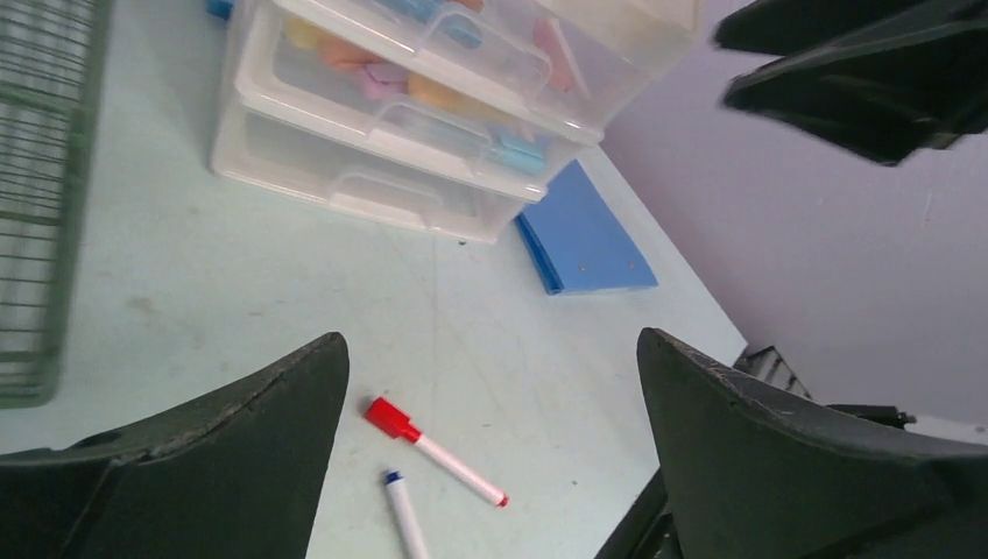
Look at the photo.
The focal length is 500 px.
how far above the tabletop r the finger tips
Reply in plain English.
The tool tip's height over the tabletop is 17.1 cm.
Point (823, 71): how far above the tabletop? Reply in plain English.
Relative to the tabletop, the height of point (823, 71) is 26.8 cm.
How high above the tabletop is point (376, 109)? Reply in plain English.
Relative to the tabletop, the height of point (376, 109) is 8.4 cm.
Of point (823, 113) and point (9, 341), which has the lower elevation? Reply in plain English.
Of point (823, 113) and point (9, 341), point (9, 341) is lower.
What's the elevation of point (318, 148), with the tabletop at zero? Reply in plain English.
Relative to the tabletop, the height of point (318, 148) is 4.2 cm.
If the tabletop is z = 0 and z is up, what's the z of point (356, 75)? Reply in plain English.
Point (356, 75) is 10.3 cm above the tabletop.
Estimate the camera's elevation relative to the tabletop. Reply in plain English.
The lens's height over the tabletop is 27.7 cm.
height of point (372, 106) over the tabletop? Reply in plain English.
Relative to the tabletop, the height of point (372, 106) is 8.4 cm.
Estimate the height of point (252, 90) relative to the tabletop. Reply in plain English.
Relative to the tabletop, the height of point (252, 90) is 7.5 cm.
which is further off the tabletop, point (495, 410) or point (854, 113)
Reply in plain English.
Of point (495, 410) and point (854, 113), point (854, 113) is higher.
